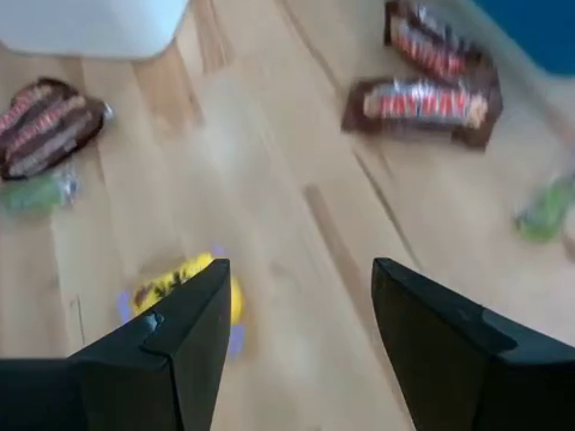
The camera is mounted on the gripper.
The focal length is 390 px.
Input: Please tell me the depth of point (x=464, y=178) as seen from the camera.
Output: 25.1 cm.
Input: Is point (x=5, y=263) further away from the camera than point (x=567, y=302)?
Output: Yes.
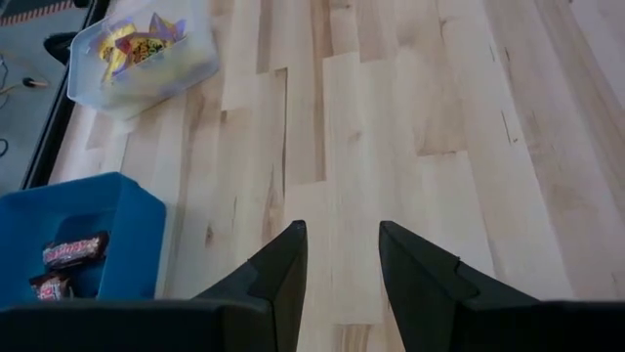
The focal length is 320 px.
Input: Please tell me the depth of point (x=358, y=47) as seen from the camera.
Output: 36.0 cm.
Input: Is point (x=498, y=307) further away from the camera than point (x=165, y=50)?
Output: No.
